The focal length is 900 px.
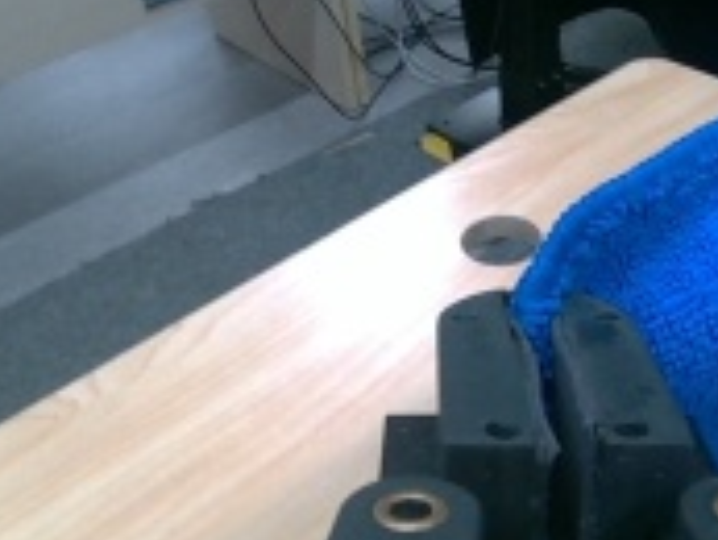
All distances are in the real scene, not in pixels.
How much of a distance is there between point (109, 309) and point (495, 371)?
4.742 ft

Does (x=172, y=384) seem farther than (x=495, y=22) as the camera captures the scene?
No

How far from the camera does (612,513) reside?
2.93 inches

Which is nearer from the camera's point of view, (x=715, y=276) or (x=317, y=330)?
(x=715, y=276)

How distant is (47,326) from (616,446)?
1480 mm

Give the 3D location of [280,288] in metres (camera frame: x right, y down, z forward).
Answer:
(-0.046, 0.012, 0.542)

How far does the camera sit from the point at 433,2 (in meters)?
2.090

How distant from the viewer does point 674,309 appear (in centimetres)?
11.3

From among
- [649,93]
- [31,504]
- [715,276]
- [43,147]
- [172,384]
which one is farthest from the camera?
[43,147]

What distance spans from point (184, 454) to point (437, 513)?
1.312ft

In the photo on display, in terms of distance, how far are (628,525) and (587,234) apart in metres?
0.051

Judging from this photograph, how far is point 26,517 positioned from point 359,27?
4.946 ft

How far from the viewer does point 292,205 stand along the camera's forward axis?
1635 millimetres

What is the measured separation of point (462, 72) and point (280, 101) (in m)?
0.392

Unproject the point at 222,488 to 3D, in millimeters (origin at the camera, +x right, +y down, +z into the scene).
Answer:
(-64, 104, 432)

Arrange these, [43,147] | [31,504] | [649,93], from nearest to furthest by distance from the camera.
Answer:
[31,504] → [649,93] → [43,147]

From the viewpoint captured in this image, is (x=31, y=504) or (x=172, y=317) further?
(x=172, y=317)

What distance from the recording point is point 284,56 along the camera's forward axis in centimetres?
199.0

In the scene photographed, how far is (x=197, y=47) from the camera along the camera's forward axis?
7.206 ft

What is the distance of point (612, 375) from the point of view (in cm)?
8.5

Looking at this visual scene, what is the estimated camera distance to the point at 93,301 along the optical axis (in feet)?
4.907

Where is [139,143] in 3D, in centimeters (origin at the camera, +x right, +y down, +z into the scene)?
(-43.7, -25.2, 187.1)

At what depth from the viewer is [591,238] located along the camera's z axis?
11.7cm
